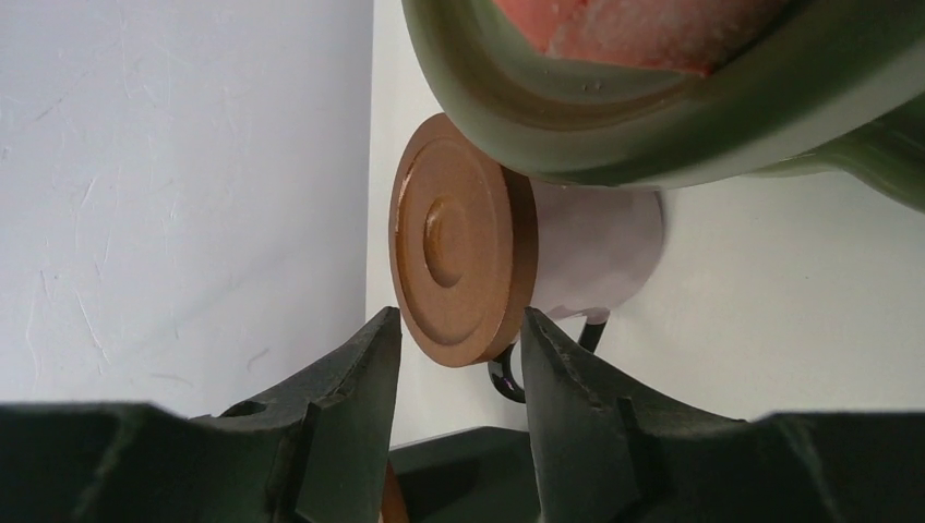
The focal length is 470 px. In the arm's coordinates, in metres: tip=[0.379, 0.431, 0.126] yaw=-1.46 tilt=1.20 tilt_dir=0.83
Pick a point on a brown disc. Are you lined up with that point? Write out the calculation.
Brown disc: at (464, 207)
Spot straight below the gripper: (689, 284)
Error right in the image ≈ -0.036 m
Error up in the image ≈ 0.034 m
Image right, in the arm's axes = (cos(yaw), sin(yaw)) = (cos(-1.46), sin(-1.46)) = (0.111, -0.994)
Image up, in the arm's axes = (-sin(yaw), cos(yaw)) = (0.994, 0.111)
Move = error right × image right + error up × image up = -0.036 × (0.111, -0.994) + 0.034 × (0.994, 0.111) = (0.030, 0.040) m
Goal = tip + move = (0.379, 0.431) + (0.030, 0.040) = (0.409, 0.471) m
Length of the move = √(0.030² + 0.040²) = 0.050 m
Lined up (within 0.02 m)? 0.050 ≥ 0.02, so no
